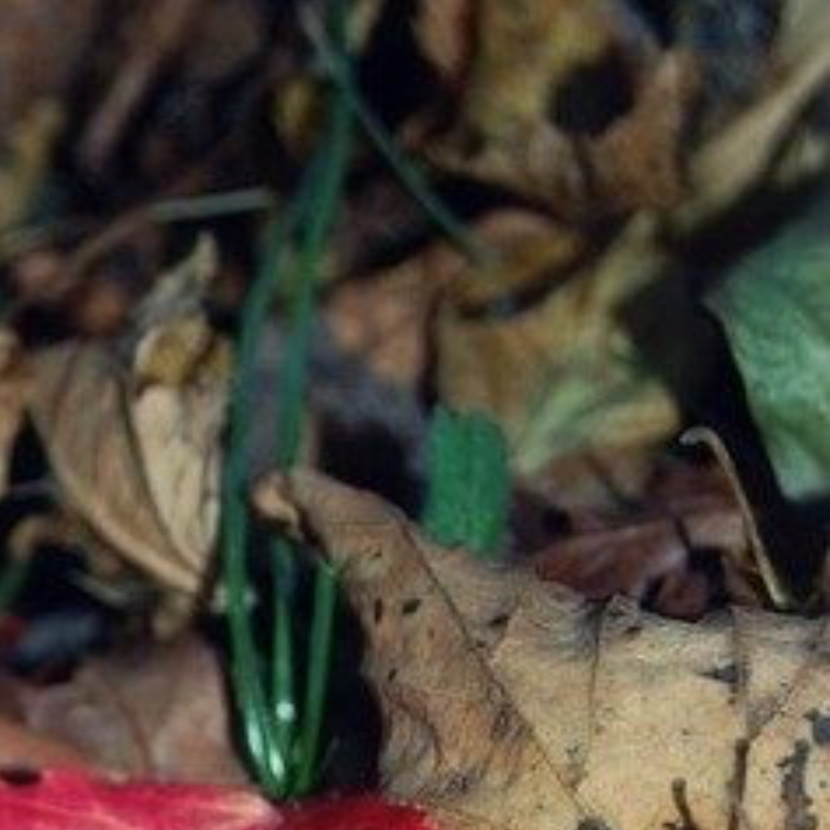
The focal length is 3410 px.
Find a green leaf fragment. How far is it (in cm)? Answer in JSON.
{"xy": [467, 481], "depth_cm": 24.3}
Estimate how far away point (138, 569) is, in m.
0.266
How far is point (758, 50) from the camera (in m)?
0.271
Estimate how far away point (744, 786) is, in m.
0.211
